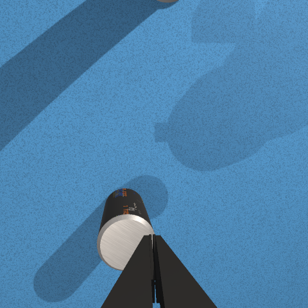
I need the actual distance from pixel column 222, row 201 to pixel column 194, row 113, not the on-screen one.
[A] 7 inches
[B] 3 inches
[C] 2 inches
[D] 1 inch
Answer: [A] 7 inches
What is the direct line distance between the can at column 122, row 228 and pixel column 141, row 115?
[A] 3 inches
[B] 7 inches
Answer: [B] 7 inches
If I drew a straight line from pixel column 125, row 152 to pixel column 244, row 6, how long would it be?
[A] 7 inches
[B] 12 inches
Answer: [B] 12 inches
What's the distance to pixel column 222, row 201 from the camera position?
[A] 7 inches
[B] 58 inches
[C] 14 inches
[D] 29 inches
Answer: [C] 14 inches
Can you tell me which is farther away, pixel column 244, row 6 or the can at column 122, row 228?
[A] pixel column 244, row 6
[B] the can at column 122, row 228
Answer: [A] pixel column 244, row 6
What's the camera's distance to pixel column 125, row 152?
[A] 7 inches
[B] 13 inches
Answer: [B] 13 inches
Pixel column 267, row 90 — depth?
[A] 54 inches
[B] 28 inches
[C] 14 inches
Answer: [C] 14 inches
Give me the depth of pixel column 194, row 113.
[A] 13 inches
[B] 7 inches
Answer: [A] 13 inches
